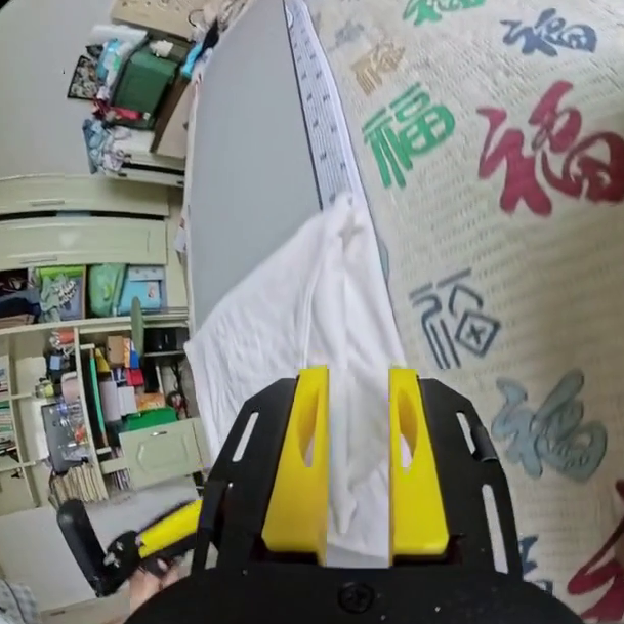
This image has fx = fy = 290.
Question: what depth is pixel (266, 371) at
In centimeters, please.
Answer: 40.3 cm

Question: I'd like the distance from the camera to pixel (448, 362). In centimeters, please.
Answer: 23.1 cm

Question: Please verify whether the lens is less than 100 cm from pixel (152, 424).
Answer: no

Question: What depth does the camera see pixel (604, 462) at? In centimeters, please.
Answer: 11.9 cm

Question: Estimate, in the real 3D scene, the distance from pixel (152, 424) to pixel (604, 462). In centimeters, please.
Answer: 272.7 cm

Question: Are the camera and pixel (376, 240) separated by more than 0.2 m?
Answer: yes

